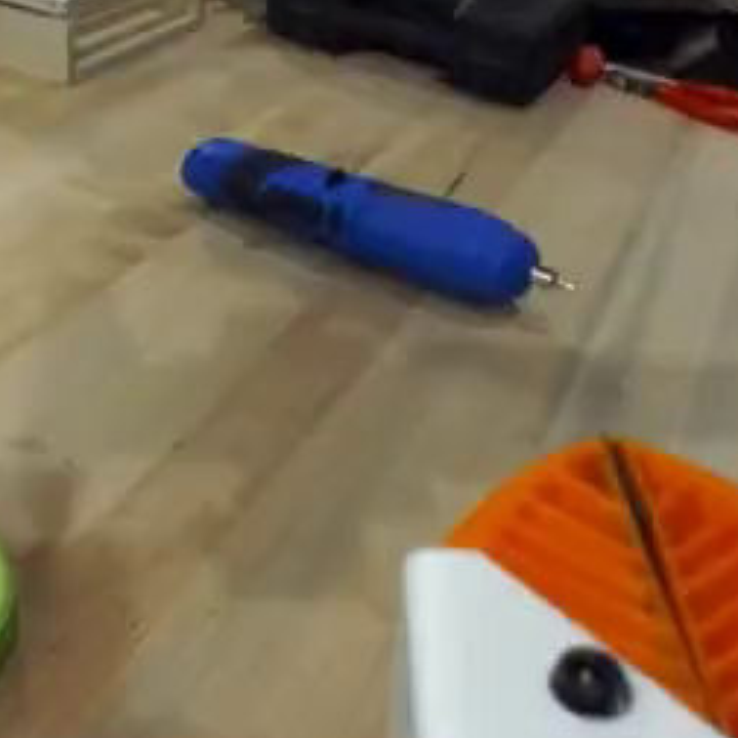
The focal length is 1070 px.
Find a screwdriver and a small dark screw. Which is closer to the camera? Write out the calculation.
Screwdriver: pixel (396, 229), depth ≈ 55.6 cm
Small dark screw: pixel (590, 692), depth ≈ 11.1 cm
Depths: 11.1 < 55.6
Answer: small dark screw
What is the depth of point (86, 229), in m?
0.580
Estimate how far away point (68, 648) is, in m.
0.354
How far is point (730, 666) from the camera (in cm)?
11.9
